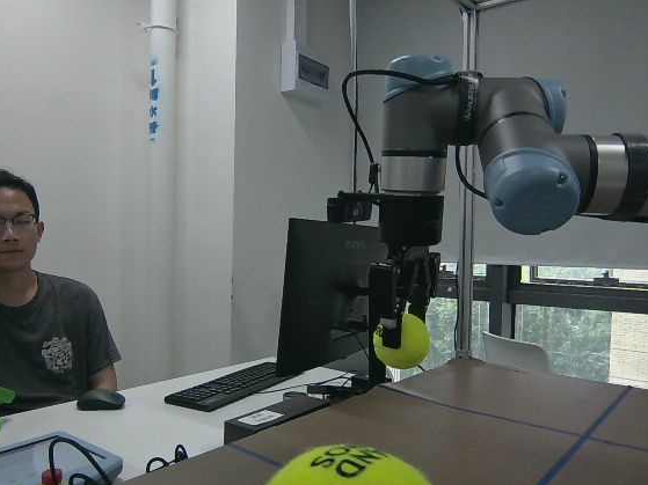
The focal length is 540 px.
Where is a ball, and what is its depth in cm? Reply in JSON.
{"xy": [413, 351], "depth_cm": 61.9}
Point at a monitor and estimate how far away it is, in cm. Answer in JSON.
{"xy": [330, 255], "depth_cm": 118.0}
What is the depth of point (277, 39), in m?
2.67
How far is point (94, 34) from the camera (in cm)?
245.8
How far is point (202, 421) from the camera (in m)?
1.18
